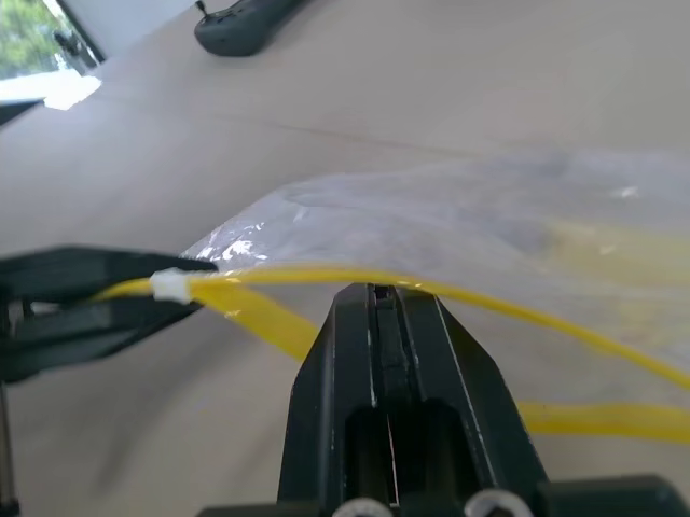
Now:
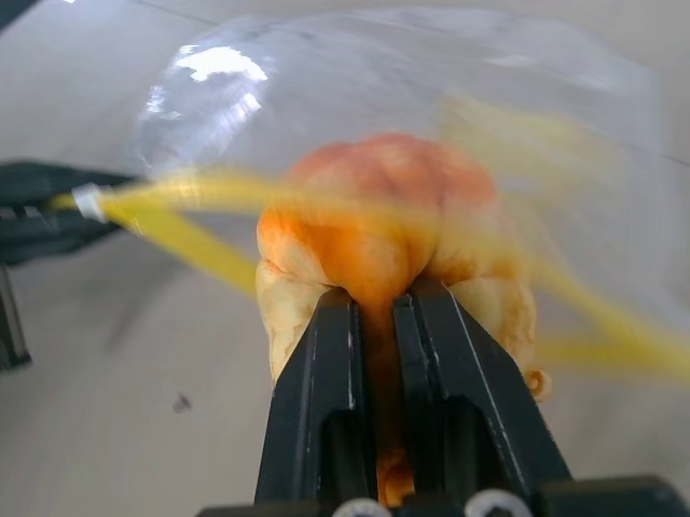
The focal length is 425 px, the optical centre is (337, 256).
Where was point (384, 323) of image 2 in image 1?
moved
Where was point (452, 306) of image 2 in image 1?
on the gripper
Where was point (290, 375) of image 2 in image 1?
on the gripper
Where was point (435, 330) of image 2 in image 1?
on the gripper
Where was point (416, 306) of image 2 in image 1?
on the gripper
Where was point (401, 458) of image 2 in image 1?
on the gripper
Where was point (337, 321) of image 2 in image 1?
on the gripper
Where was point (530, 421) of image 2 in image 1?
on the gripper
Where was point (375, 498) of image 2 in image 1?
on the gripper
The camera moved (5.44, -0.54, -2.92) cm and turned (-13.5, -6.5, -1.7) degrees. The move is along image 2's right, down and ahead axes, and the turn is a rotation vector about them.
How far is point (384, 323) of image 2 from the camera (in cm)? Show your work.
In image 1: it moved, so can't triangulate
Depth by eye: about 8.0 cm
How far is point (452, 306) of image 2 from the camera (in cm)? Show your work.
In image 1: it moves with the camera, so can't triangulate
Depth by eye: about 7.6 cm
